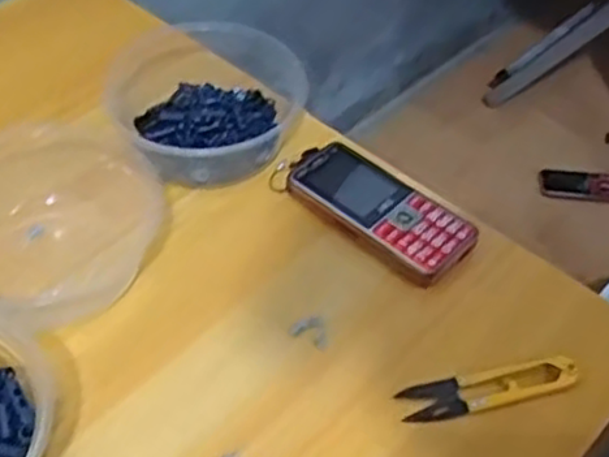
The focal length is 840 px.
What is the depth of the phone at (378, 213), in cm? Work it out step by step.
Edge pixels: (300, 154), (461, 260)
Real size across the view ≈ 13.1 cm
Size in the image = √((461 − 300)² + (260 − 154)²) = 193 px
Depth = focal length × real size ÷ size in the image = 840 × 13.1 ÷ 193 = 57.0 cm
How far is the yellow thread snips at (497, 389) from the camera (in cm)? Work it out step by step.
Edge pixels: (397, 399), (574, 363)
Real size across the view ≈ 10.4 cm
Size in the image = √((574 − 397)² + (399 − 363)²) = 181 px
Depth = focal length × real size ÷ size in the image = 840 × 10.4 ÷ 181 = 48.3 cm
